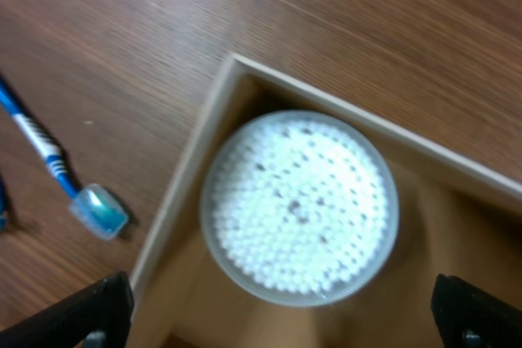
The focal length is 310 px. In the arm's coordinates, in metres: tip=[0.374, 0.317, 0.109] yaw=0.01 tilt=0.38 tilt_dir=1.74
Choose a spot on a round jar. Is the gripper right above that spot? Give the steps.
Round jar: pixel (298, 209)
Going straight down, the gripper lands at: (295, 251)
Error right in the image ≈ 0.001 m
Error up in the image ≈ 0.018 m
Image right, in the arm's axes = (cos(yaw), sin(yaw)) = (cos(0.01), sin(0.01)) = (1.000, 0.010)
Image up, in the arm's axes = (-sin(yaw), cos(yaw)) = (-0.010, 1.000)
Move = error right × image right + error up × image up = 0.001 × (1.000, 0.010) + 0.018 × (-0.010, 1.000) = (0.001, 0.018) m
Target = tip + move = (0.374, 0.317) + (0.001, 0.018) = (0.375, 0.335) m
Distance to move = √(0.001² + 0.018²) = 0.018 m
Lined up (within 0.02 m)? 0.018 < 0.02, so yes
